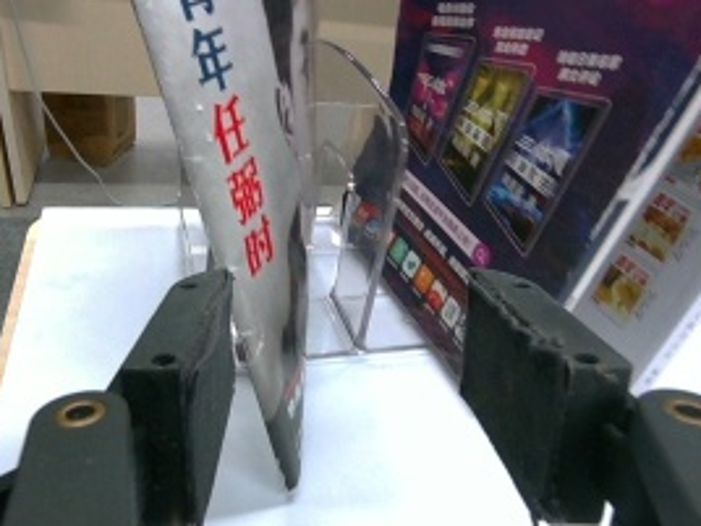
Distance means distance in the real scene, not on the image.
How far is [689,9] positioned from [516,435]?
0.181 meters

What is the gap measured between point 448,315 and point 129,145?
188.0 cm

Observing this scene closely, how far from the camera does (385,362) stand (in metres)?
0.300

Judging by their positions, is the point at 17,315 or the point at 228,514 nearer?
the point at 228,514

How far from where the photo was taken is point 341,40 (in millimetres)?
1529

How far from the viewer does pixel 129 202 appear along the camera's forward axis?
5.398 feet

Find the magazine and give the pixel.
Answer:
(257, 205)

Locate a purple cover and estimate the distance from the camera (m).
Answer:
(537,126), 0.256 m

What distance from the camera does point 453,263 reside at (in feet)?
0.983

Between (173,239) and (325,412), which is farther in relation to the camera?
(173,239)

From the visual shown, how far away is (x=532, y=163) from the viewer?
0.845 feet

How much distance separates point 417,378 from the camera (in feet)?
0.968

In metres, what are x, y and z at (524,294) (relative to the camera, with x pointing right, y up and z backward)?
(0.029, -0.005, -0.096)

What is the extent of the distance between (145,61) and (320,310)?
1315 mm

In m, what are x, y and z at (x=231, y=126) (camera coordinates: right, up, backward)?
(-0.035, 0.040, -0.164)

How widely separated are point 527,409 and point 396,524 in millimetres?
163

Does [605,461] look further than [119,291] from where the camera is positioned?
No

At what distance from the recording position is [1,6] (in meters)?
1.234

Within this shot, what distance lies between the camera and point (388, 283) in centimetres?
35.0
